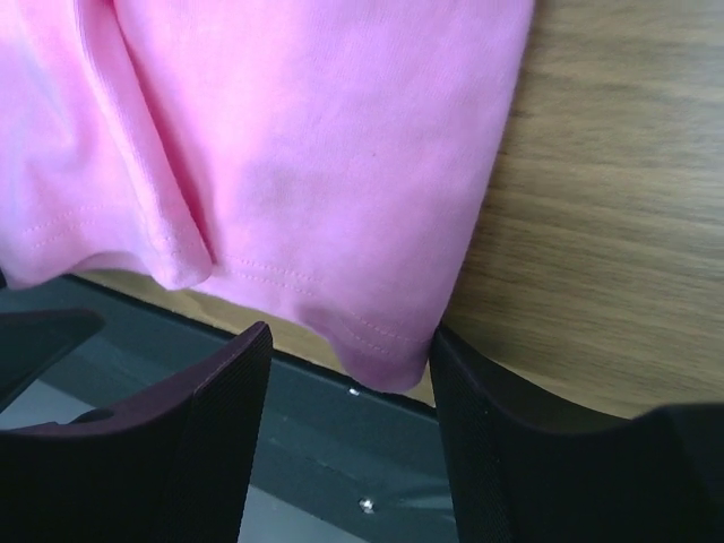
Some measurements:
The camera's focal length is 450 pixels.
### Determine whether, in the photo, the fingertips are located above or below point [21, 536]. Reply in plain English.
In the photo, the fingertips are above point [21, 536].

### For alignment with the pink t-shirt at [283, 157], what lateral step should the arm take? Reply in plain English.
For the pink t-shirt at [283, 157]: 1.7 cm left.

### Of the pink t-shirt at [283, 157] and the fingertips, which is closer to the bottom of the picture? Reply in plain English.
The fingertips are closer to the bottom edge than the pink t-shirt at [283, 157].

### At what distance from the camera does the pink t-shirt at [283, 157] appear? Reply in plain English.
It's 12.7 cm away.

